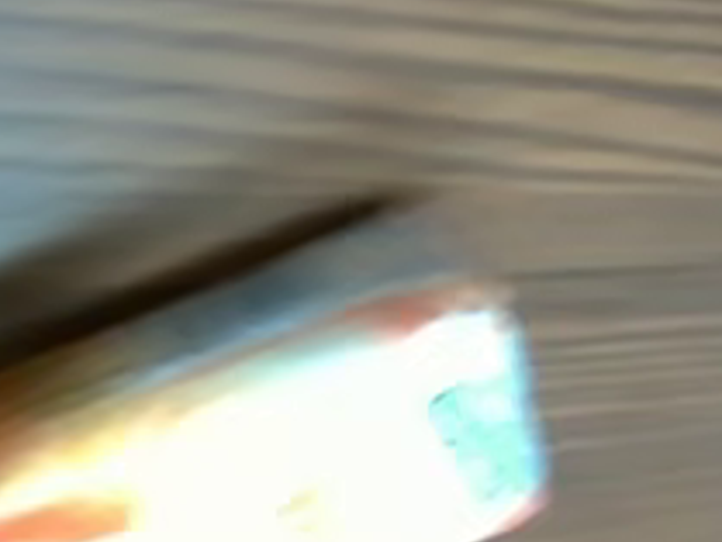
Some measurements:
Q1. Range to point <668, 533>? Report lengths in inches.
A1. Close to 10.4 in.

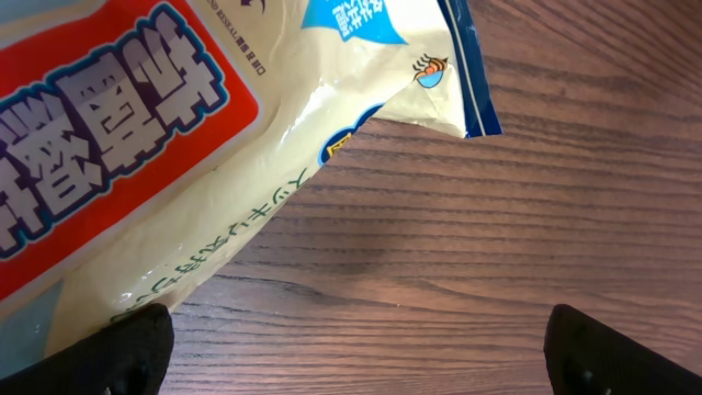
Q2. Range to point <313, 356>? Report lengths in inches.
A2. Close to 6.4 in.

